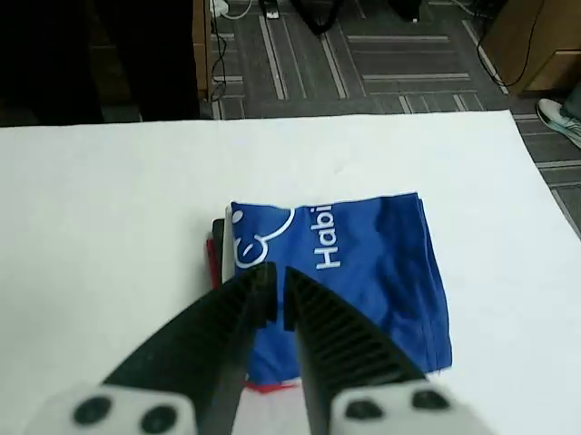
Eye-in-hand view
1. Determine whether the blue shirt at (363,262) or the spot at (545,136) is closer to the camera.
That's the blue shirt at (363,262).
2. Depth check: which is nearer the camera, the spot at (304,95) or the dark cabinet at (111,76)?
It's the dark cabinet at (111,76).
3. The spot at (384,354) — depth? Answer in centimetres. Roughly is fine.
9 cm from the camera.
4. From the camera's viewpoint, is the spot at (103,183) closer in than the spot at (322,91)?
Yep
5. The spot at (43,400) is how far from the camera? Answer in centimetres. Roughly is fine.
32 cm from the camera.
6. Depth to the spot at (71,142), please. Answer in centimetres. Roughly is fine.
Approximately 43 cm.
